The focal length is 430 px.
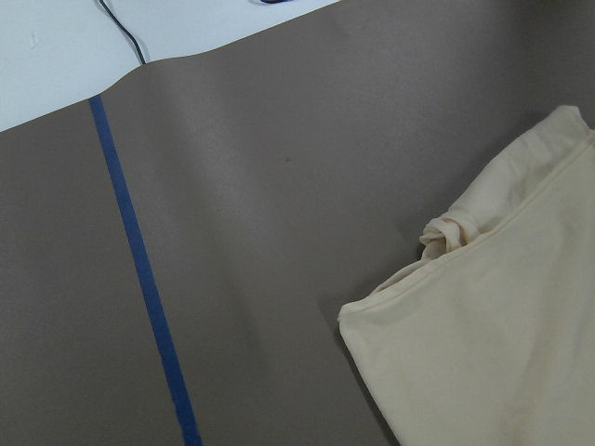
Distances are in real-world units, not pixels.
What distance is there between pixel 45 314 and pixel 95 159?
0.119m

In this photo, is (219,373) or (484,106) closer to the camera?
(219,373)

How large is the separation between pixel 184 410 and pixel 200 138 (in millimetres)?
190

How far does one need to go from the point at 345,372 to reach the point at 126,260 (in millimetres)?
167

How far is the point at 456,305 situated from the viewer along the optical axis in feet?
0.896

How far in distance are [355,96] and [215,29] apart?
0.200 metres

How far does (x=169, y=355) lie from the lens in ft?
0.917

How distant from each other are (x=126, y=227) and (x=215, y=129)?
0.097 m

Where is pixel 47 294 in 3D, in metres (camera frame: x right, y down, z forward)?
(-0.173, 0.048, 0.299)

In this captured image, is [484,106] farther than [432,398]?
Yes

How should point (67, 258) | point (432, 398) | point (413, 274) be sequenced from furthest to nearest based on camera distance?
point (67, 258)
point (413, 274)
point (432, 398)

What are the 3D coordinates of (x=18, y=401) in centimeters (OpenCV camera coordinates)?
(-18.1, 11.5, 27.8)

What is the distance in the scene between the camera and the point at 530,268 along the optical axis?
0.277 m

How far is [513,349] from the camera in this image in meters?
0.262

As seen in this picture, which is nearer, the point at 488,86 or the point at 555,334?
the point at 555,334

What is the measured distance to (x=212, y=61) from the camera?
13.76 inches

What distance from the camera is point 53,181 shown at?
32.7 centimetres

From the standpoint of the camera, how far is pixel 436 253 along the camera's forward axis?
11.32 inches

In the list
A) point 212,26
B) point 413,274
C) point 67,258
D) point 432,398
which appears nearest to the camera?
point 432,398

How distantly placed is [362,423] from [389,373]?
0.034 metres

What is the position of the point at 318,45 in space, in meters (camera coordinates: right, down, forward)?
(0.017, -0.143, 0.345)

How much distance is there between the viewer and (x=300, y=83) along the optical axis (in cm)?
33.6

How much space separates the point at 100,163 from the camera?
32.9cm
